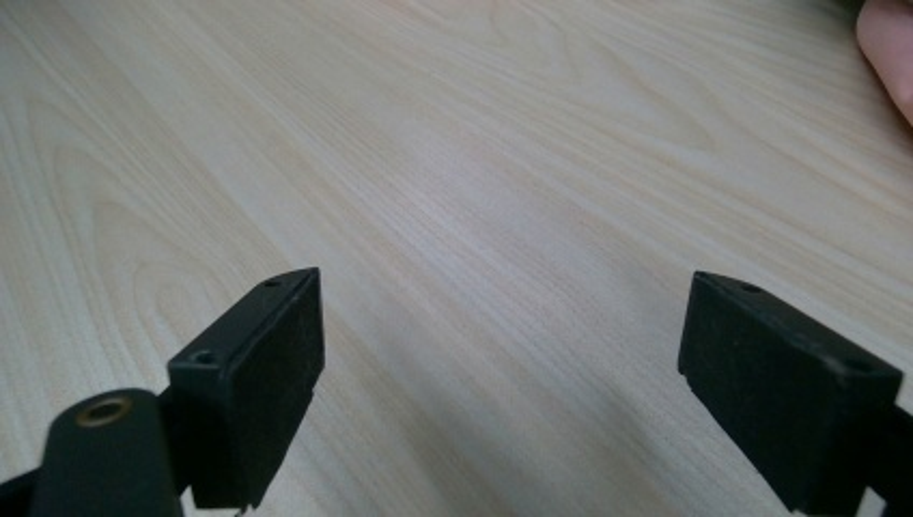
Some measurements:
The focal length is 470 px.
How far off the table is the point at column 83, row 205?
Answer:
About 0.0 centimetres
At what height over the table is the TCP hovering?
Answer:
About 2.6 centimetres
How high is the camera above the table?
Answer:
About 12.8 centimetres
